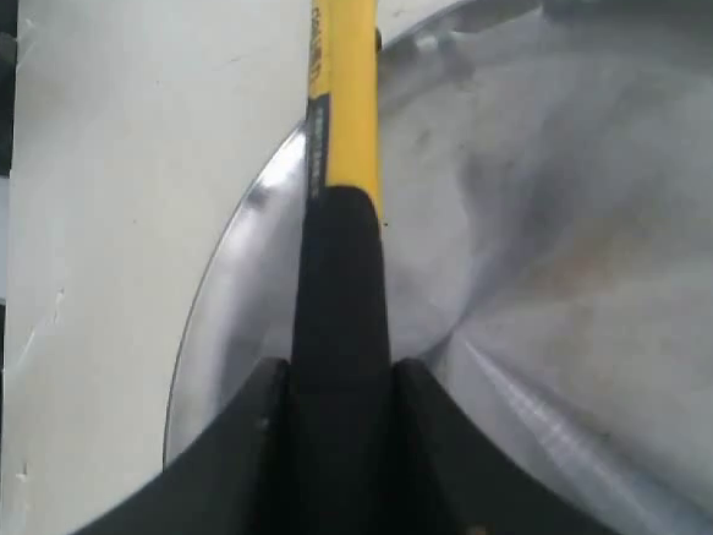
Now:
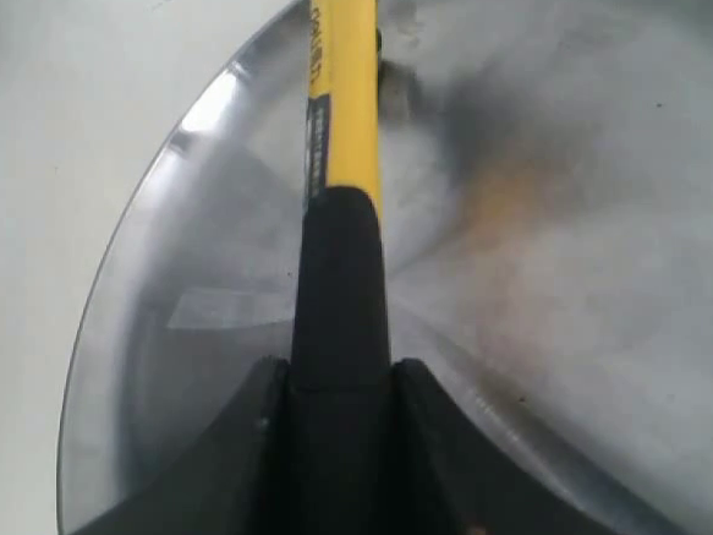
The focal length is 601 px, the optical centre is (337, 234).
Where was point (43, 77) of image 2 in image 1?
[113, 138]
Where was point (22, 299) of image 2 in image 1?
[111, 347]
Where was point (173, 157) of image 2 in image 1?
[250, 212]
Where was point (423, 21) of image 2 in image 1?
[479, 80]
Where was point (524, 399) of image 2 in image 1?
[607, 435]
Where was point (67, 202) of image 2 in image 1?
[147, 255]
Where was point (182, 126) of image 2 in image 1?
[258, 185]
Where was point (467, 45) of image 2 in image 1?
[524, 103]
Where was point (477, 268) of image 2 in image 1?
[551, 312]
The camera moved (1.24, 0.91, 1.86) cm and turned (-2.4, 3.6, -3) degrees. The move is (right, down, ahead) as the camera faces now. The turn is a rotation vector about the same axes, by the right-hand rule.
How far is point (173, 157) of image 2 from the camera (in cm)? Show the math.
In image 1: (250, 212)
Lens distortion: small
Corrected for the turn = (250, 212) rotated by (2.4, -3.6, 3) degrees = (213, 181)
Parallax in x = 213 - 173 = 40 px
Pixels from centre = 213 - 337 = -124 px
Depth = (focal length · move right - pixels from centre · move ahead) / parallax = (601 · 1.24 - (-124) · 1.86) / 40 = (745.24 - (-230.64)) / 40 = 975.88 / 40 = 24.4 cm
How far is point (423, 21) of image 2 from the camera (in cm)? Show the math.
In image 1: (479, 80)
Lens distortion: small
Corrected for the turn = (479, 80) rotated by (2.4, -3.6, 3) degrees = (450, 62)
Parallax in y = 62 - 21 = 41 px
Pixels from centre = 62 - 234 = -172 px
Depth = (focal length · move down - pixels from centre · move ahead) / parallax = (601 · 0.91 - (-172) · 1.86) / 41 = (546.91 - (-319.92)) / 41 = 866.83 / 41 = 21.1 cm
